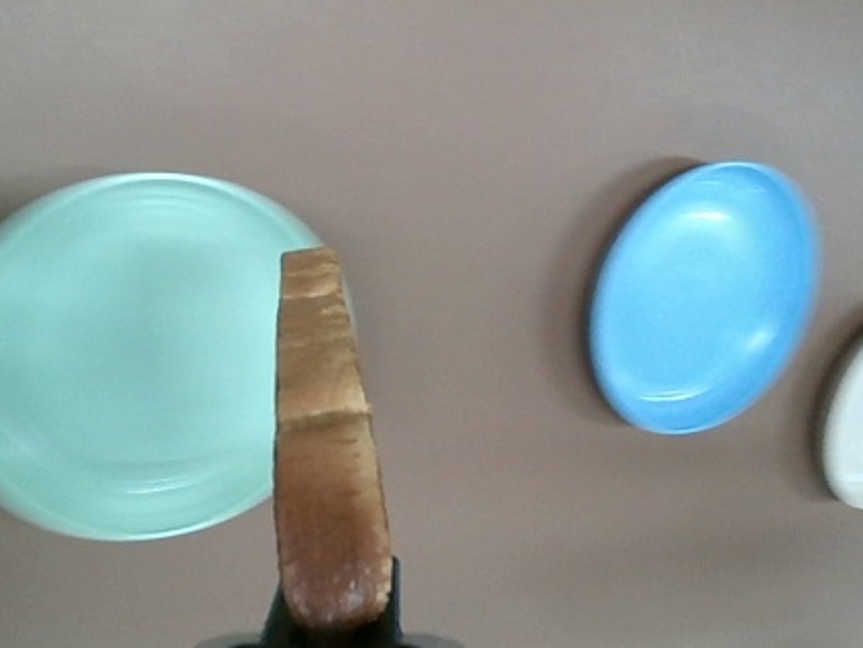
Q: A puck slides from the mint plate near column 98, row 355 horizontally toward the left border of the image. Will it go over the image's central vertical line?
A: No.
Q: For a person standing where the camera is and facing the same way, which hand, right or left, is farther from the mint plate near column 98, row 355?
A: Right.
